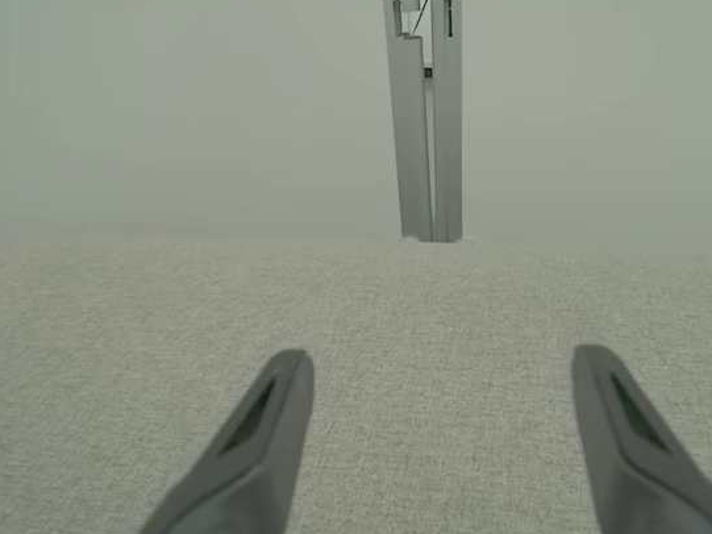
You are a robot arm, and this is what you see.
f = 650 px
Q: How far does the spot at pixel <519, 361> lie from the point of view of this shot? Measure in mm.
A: 312 mm
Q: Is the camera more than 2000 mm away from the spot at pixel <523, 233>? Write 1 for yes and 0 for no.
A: 0
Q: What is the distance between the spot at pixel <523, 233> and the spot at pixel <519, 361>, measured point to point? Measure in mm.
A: 466 mm
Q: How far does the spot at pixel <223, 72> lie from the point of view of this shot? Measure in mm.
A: 770 mm
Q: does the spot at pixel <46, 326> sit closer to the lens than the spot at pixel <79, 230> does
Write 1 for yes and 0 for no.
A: 1
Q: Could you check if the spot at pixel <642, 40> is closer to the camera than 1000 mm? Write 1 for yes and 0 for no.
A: 1
